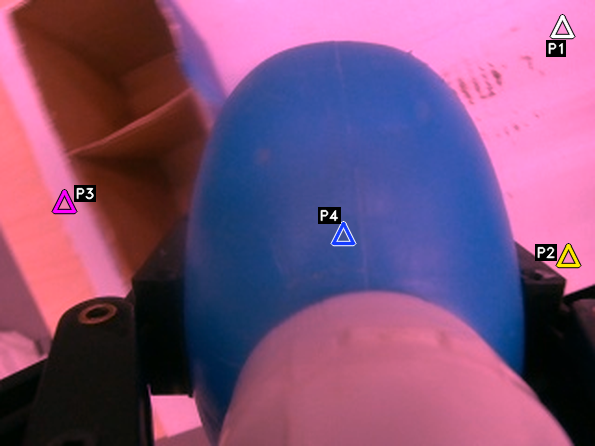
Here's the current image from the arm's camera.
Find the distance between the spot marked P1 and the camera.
15.7 inches
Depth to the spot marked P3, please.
17.5 inches
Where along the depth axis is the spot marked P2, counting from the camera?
16.7 inches
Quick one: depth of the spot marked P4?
2.6 inches
